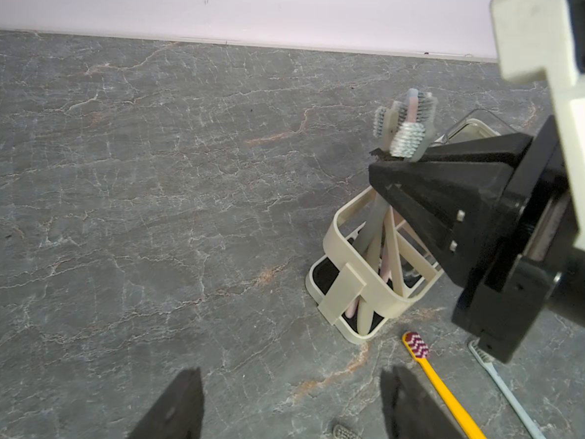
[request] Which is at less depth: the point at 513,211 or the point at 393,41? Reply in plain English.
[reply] Of the point at 513,211 and the point at 393,41, the lower depth value goes to the point at 513,211.
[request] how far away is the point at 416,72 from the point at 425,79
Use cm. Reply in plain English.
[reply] A string stretched from the point at 425,79 to the point at 416,72 would measure 1.9 centimeters.
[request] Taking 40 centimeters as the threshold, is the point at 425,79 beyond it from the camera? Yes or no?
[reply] yes
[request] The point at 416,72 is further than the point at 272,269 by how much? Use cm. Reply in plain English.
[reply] Along the optical axis, the point at 416,72 lies beyond the point at 272,269 by 20.5 centimeters.
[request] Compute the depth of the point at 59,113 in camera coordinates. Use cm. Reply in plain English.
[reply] The z-distance from the camera to the point at 59,113 is 39.3 centimeters.
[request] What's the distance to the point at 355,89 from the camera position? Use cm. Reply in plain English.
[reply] The depth of the point at 355,89 is 50.1 centimeters.
